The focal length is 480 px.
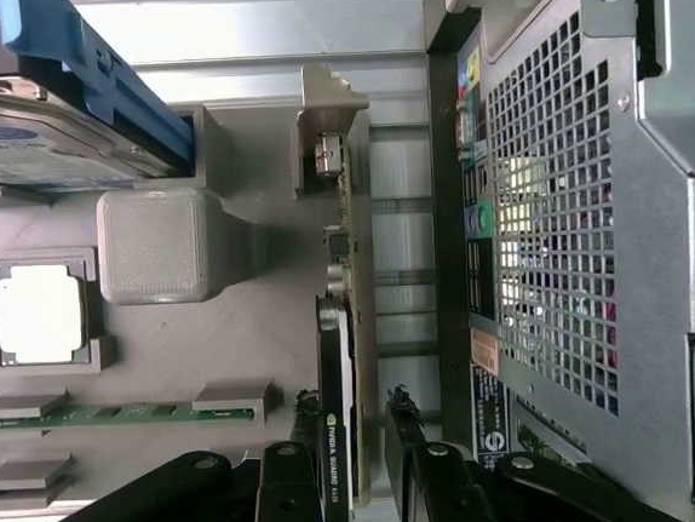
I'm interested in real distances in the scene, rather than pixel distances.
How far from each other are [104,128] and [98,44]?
0.025 m

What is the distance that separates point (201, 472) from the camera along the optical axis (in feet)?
0.309

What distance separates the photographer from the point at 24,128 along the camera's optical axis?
135 mm

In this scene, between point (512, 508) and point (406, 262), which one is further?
point (406, 262)

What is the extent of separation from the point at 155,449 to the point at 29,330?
90 mm

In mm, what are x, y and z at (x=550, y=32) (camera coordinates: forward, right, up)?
(150, 63, 71)

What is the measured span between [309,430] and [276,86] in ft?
0.635

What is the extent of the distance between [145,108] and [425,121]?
15.1 centimetres

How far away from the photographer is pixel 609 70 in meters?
0.121

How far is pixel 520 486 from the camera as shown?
0.095 metres

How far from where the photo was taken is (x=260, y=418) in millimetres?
233

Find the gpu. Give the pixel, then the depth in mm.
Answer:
(334, 432), 184 mm

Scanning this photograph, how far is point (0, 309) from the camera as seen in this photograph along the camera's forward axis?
234 mm

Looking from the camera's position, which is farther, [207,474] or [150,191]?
[150,191]

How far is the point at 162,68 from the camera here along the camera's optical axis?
0.257 metres

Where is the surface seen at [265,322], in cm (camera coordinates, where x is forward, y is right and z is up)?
(25.4, -4.4, -3.3)

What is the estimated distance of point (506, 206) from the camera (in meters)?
0.196

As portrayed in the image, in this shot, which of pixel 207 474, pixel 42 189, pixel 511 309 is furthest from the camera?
pixel 42 189
